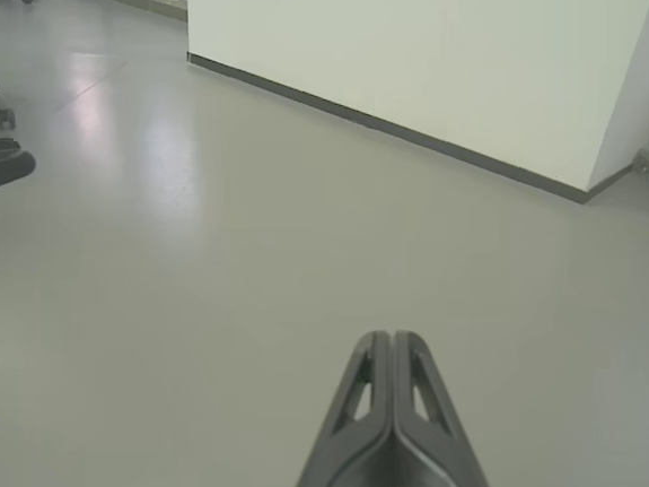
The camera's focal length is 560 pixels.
[request] How far is the spot at 461,303 from where the picture was taken? Round it. Write numbers in words.
[reply] four feet
[request] What is the distance between the camera and the spot at 526,153? Round it. Write numbers in words.
[reply] six feet
[request] Measured from the camera, is the spot at 242,92 farther than the spot at 456,345?
[reply] yes
